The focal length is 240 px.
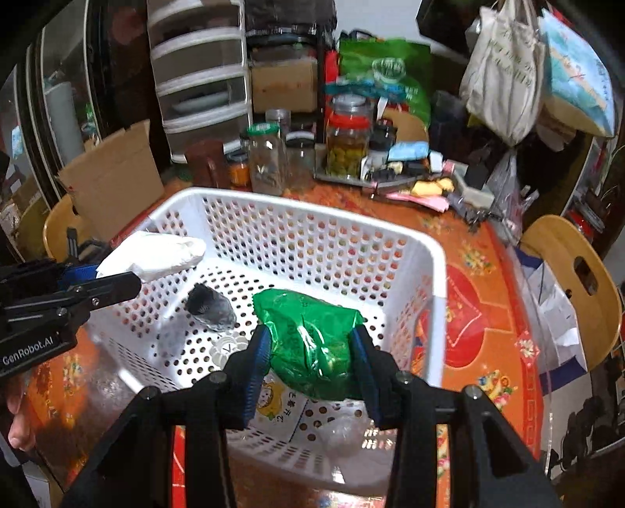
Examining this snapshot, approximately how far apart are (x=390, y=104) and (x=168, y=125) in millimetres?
758

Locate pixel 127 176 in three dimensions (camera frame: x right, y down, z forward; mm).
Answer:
(-392, -198, 376)

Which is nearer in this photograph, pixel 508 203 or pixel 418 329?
pixel 418 329

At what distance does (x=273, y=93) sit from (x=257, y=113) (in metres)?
0.11

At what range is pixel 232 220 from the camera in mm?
279

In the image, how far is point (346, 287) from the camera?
0.926 feet

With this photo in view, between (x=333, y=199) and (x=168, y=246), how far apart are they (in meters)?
0.37

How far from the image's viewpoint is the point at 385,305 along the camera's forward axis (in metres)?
0.27

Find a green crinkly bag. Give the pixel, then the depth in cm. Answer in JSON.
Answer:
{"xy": [309, 336], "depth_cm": 11.1}

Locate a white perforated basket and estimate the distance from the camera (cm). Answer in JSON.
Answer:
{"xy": [313, 213], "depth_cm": 23.4}

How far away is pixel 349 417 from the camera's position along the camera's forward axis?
0.20m

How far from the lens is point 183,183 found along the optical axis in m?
0.53

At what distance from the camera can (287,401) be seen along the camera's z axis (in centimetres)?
21.0

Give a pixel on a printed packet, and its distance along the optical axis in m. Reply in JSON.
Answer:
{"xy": [281, 403], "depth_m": 0.209}

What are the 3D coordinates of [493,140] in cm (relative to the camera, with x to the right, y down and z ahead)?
(61.7, -43.1, 54.3)

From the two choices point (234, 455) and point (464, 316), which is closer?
point (234, 455)

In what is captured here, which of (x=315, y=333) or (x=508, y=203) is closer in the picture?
(x=315, y=333)

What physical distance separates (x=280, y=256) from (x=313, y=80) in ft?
2.52

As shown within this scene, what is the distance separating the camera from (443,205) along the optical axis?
1.372 feet

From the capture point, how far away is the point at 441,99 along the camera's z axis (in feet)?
2.22
